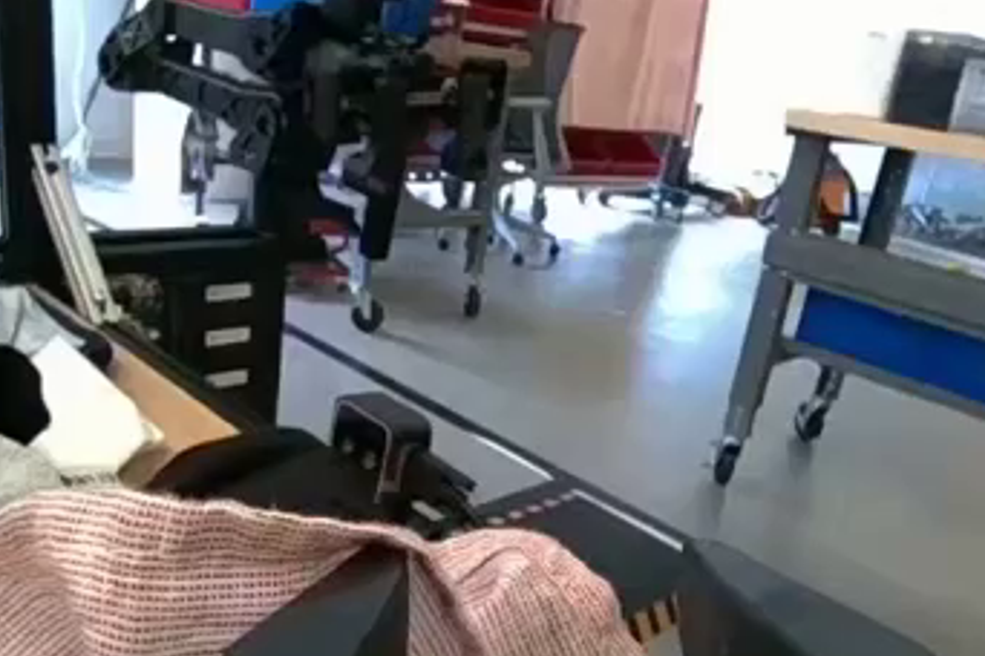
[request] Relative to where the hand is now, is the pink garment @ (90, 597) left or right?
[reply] Left
